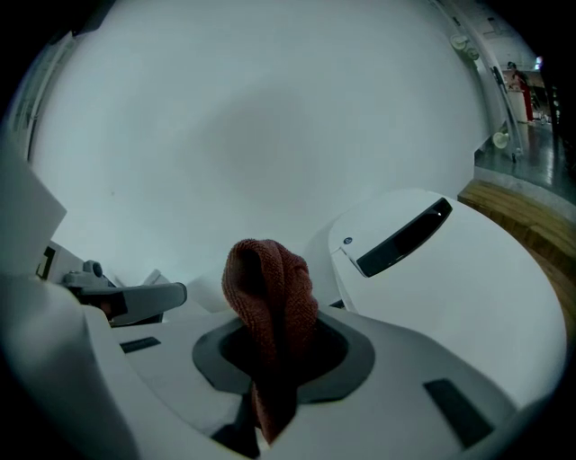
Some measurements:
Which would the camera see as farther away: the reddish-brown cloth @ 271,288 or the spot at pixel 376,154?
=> The spot at pixel 376,154
